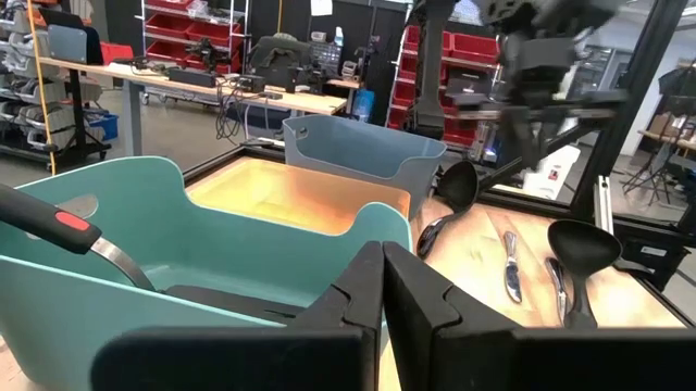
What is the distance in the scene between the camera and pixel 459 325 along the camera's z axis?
5.8cm

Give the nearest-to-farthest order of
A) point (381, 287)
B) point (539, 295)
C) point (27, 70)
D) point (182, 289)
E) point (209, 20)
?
point (381, 287) → point (182, 289) → point (539, 295) → point (27, 70) → point (209, 20)

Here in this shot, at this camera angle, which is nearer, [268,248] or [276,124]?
[268,248]

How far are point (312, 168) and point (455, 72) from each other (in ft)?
11.389

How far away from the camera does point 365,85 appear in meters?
3.624

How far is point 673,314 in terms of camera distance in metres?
0.461

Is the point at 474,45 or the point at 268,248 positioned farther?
the point at 474,45

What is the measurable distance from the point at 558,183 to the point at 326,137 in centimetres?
343.7

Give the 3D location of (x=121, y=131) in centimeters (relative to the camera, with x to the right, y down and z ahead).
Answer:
(-209.7, -61.1, 318.7)

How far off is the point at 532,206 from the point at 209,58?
2582mm

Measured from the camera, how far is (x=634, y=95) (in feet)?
2.101

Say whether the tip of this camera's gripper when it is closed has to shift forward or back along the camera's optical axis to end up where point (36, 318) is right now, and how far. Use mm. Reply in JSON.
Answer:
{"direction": "forward", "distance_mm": 89}

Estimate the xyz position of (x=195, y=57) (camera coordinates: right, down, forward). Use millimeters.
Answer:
(-1286, -1172, 2887)

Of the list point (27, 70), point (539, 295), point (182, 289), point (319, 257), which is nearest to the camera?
point (182, 289)

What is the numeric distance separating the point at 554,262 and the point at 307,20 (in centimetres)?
358.1

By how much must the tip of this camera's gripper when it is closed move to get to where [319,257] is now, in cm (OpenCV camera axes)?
(-4.2, 4.1, 24.6)

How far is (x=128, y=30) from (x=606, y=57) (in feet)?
16.010

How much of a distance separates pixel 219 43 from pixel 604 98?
3847 mm

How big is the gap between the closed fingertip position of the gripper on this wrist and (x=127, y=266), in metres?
0.231

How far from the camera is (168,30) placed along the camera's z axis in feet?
11.469

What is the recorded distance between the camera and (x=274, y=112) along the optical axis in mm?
2526

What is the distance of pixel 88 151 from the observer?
2.692m

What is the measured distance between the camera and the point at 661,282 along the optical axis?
0.730m

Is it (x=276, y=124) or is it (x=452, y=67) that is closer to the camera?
(x=276, y=124)

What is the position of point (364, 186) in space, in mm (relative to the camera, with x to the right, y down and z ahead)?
(21, -19, 545)

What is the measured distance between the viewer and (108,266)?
1.032ft

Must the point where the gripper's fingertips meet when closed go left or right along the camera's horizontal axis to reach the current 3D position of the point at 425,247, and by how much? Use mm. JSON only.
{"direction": "right", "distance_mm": 98}
